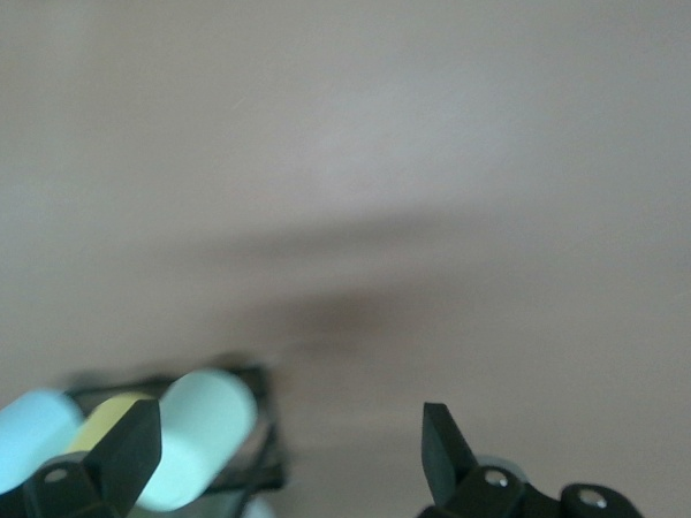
Move the end effector until it points at the mint cup at x=202, y=432 — how far in each direction, sideways and vertical? Round it.
left: 8 cm / down: 9 cm
If I wanted my jaws lined up with the blue cup at x=16, y=432, how far would I slide sideways? Round it.
left: 24 cm
how far in front of the tool tip is the blue cup at x=16, y=432, along the approach
Round it.
18 cm
How far forward of the tool tip is the mint cup at x=202, y=432, along the tool axis? Round it.
14 cm
how much up/down does the arm need to go, in the gripper frame, to face the blue cup at x=16, y=432 straight on
Round it.
down: 11 cm
